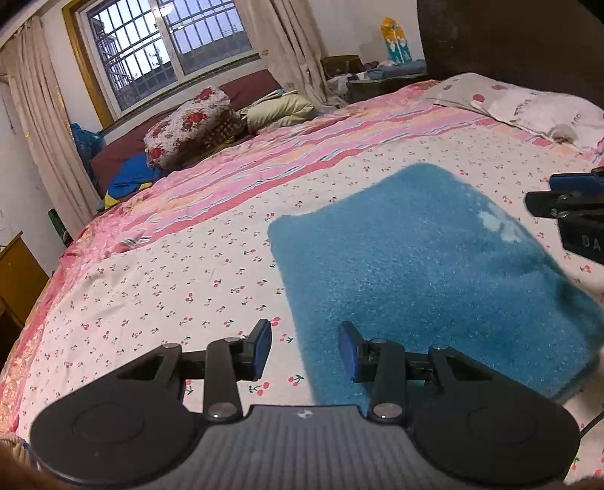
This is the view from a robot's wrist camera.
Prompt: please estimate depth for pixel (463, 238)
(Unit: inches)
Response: 7.4 in

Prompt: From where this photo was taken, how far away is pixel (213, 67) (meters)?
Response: 1.727 m

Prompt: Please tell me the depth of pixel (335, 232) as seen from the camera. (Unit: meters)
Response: 0.250 m

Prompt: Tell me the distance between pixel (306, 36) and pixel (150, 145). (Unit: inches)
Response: 54.4 in

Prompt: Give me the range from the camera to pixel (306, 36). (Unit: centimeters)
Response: 161.3 cm

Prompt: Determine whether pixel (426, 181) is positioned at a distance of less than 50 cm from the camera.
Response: yes

